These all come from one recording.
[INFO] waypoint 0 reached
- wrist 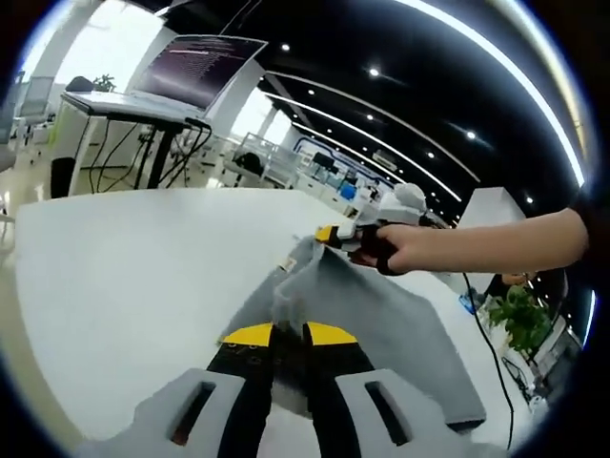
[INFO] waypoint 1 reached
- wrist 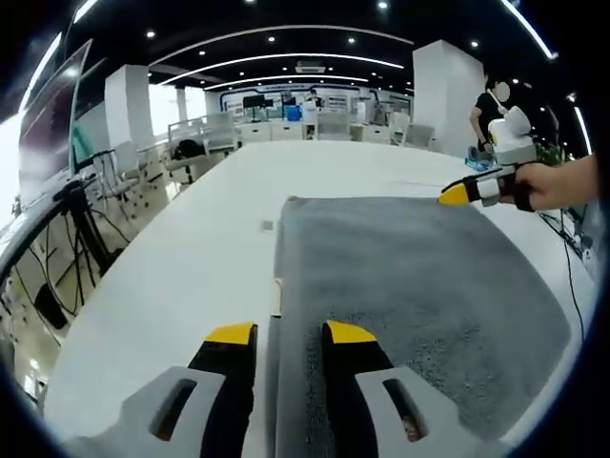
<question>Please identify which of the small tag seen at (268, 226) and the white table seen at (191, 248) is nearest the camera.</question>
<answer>The white table</answer>
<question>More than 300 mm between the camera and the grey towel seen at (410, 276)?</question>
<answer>Nope</answer>
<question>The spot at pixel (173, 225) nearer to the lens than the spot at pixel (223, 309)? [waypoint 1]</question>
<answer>Nope</answer>
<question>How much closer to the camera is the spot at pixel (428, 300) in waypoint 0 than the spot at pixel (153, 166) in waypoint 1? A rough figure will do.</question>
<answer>2107 mm</answer>
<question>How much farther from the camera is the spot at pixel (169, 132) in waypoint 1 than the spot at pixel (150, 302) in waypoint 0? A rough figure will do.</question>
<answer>1904 mm</answer>
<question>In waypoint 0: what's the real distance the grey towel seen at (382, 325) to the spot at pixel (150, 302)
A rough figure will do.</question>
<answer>Approx. 265 mm</answer>
